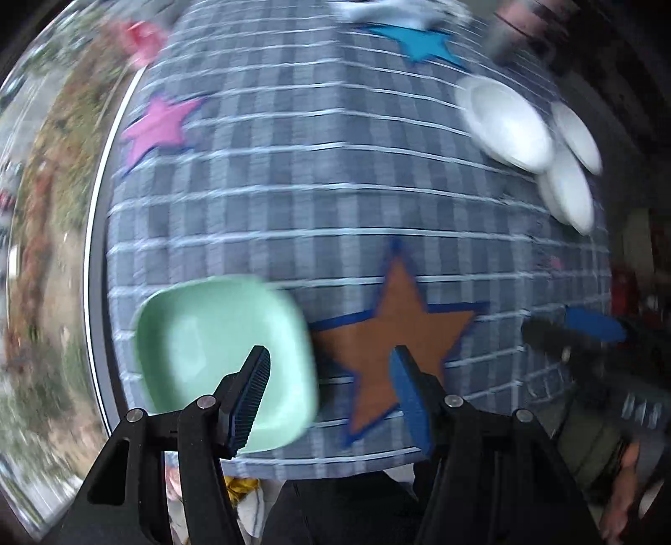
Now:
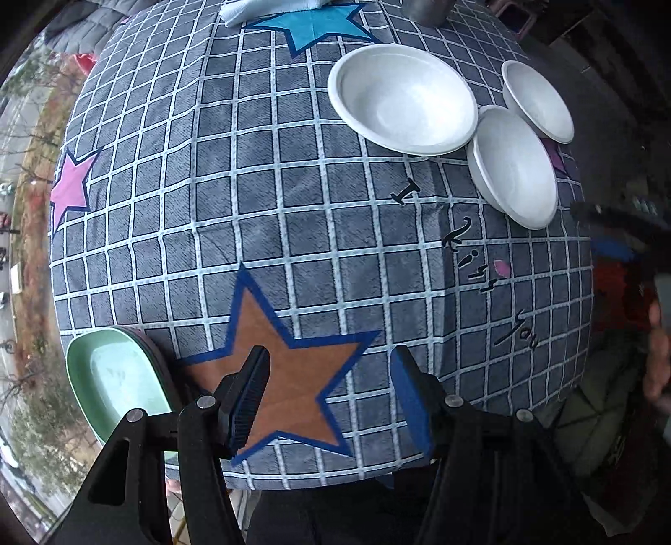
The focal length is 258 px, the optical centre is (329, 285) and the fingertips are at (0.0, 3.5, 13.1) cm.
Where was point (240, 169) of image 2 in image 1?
[385, 148]
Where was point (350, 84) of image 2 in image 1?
[477, 105]
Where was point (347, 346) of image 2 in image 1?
[466, 313]
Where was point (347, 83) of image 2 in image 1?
[476, 103]
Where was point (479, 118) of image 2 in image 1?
[553, 148]
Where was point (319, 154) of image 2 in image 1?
[443, 153]
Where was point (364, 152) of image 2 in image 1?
[477, 159]
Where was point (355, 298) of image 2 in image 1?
[473, 272]
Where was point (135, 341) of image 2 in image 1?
[273, 296]
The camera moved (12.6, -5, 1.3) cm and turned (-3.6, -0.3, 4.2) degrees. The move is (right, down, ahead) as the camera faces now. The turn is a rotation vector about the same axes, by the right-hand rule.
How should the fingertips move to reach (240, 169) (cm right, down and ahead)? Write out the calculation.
In image 1: (385, 148)
Lens distortion: too large to triangulate
Depth ≈ 20.2 cm
Right of the camera ≈ -7.8 cm
Down from the camera ≈ -10.3 cm
From the fingertips = (right, down, depth) − fingertips = (-7.8, -10.3, 20.2) − (0.0, 3.5, 13.1) = (-7.8, -13.8, 7.1) cm
Between the fingers? no
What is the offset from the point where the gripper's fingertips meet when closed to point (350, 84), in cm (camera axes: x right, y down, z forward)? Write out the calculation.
In image 1: (477, 105)
Lens distortion: too large to triangulate
Depth ≈ 18.1 cm
Right of the camera ≈ 1.9 cm
Down from the camera ≈ -18.3 cm
From the fingertips = (right, down, depth) − fingertips = (1.9, -18.3, 18.1) − (0.0, 3.5, 13.1) = (1.9, -21.8, 5.0) cm
Between the fingers? no
